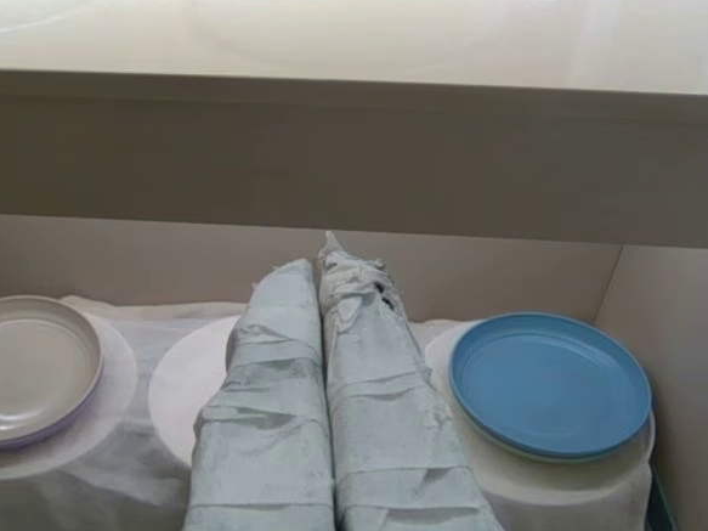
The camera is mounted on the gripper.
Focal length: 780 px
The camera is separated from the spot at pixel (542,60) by 18 in.
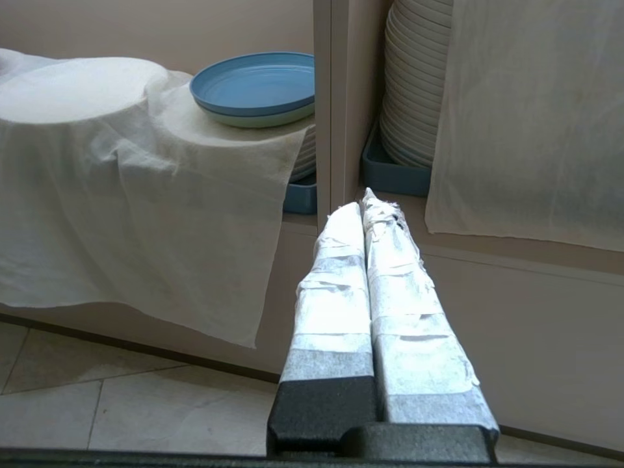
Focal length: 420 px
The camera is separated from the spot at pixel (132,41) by 30 in.
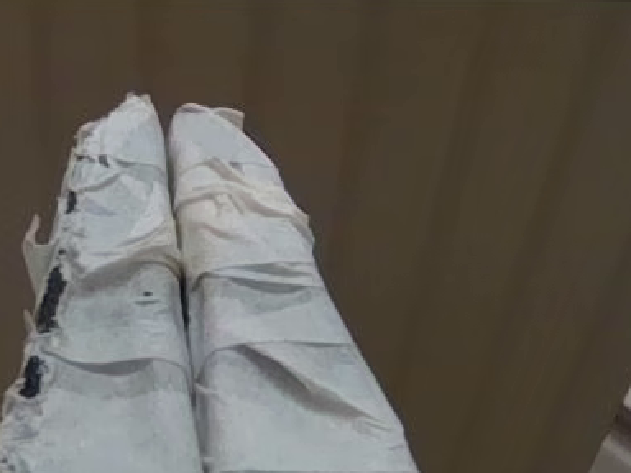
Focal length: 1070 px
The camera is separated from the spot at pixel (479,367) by 23 in.
